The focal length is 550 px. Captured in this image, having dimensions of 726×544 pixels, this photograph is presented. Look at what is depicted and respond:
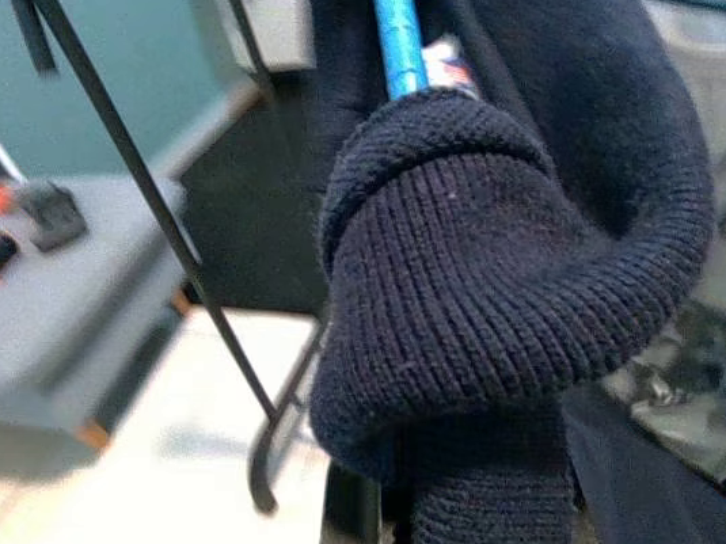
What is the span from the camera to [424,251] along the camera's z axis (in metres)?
0.058

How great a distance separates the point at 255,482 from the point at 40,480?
1.488 ft

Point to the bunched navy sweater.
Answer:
(497,276)

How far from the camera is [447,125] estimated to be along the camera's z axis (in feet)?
0.208

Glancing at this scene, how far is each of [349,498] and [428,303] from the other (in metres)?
0.028

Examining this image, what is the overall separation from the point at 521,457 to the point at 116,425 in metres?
1.188

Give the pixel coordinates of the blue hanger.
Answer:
(395, 18)

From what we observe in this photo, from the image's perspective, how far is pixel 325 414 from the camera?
6.4cm

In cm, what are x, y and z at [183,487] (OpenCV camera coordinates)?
(-31.3, 37.7, 97.3)

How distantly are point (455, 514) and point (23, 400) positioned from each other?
3.279 feet

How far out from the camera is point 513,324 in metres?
0.054

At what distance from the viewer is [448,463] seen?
0.201 feet

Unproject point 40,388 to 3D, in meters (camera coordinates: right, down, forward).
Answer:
(-0.516, 0.186, 0.898)

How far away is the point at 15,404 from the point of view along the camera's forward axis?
879mm

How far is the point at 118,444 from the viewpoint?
1.066 m

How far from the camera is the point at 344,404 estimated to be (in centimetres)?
6.1

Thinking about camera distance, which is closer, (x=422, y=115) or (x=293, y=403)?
(x=422, y=115)

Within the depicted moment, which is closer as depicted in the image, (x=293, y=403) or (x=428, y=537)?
(x=428, y=537)
